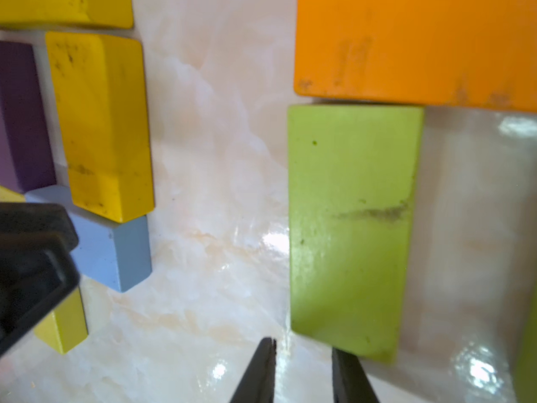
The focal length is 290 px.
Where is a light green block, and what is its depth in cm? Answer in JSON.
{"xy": [350, 227], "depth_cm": 6.8}
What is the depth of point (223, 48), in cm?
8.7
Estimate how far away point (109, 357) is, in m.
0.169
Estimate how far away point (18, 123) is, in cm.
12.5
